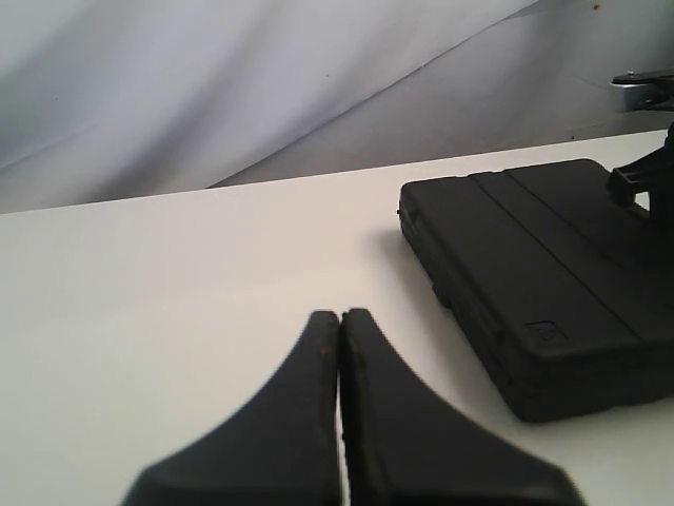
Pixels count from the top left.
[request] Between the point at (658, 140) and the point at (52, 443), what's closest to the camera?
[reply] point at (52, 443)
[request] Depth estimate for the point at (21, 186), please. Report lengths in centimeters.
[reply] 91.3
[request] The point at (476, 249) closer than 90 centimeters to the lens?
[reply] yes
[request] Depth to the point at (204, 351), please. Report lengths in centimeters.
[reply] 41.4
